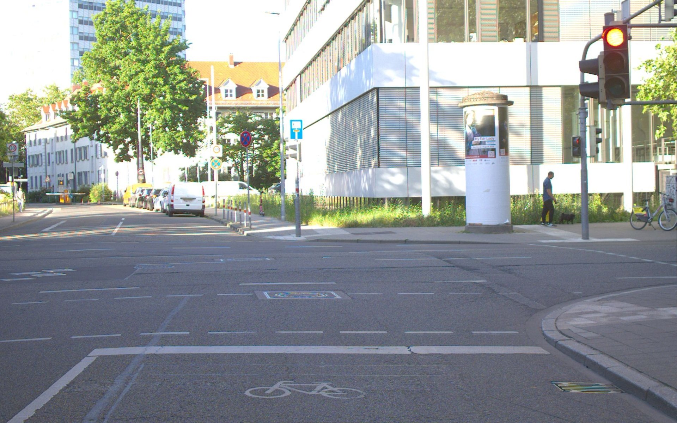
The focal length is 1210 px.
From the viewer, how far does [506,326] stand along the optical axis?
13.5 metres

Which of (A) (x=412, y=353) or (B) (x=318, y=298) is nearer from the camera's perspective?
(A) (x=412, y=353)

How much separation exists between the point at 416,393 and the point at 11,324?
674 centimetres

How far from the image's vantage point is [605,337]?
12.1m

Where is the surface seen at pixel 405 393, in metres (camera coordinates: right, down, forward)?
(0.53, 1.41, 9.21)

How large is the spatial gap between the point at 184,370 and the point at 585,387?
331 centimetres

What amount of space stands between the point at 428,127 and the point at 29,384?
38.3m

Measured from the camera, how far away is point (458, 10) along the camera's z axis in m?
52.2

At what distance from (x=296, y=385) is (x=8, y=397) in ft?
7.20

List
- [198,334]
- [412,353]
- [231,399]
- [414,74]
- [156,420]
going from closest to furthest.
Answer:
[156,420] → [231,399] → [412,353] → [198,334] → [414,74]

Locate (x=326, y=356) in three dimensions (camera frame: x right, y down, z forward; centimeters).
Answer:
(-9, 136, 1104)

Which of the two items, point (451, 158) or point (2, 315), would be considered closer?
point (2, 315)

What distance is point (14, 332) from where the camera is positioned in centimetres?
1356

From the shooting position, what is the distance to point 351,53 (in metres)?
59.2

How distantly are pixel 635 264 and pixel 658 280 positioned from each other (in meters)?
3.06

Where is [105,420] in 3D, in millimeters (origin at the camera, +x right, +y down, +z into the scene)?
(-1535, 1412, 8037)

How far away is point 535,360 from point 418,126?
3641 centimetres

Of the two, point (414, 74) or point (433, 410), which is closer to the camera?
point (433, 410)

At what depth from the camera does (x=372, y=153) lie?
170ft

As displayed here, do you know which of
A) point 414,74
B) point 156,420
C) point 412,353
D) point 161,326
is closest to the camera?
point 156,420

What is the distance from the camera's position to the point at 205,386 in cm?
941

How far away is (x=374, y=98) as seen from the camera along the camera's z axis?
166ft

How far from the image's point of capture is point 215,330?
12.9 metres
